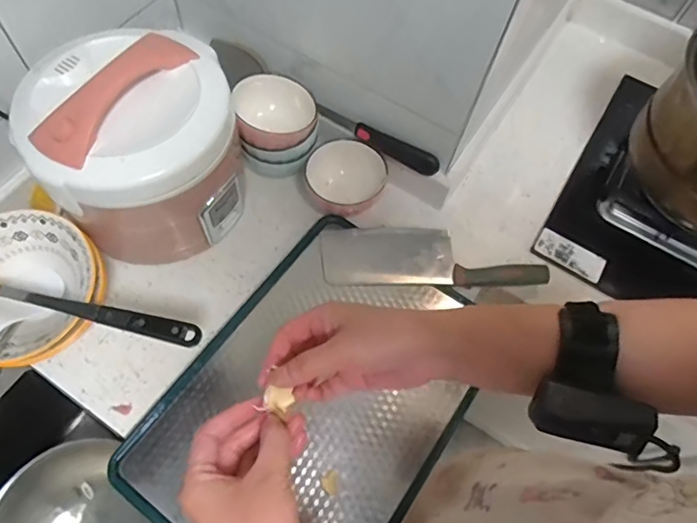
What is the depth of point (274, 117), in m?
0.68
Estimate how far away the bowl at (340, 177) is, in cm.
73.6
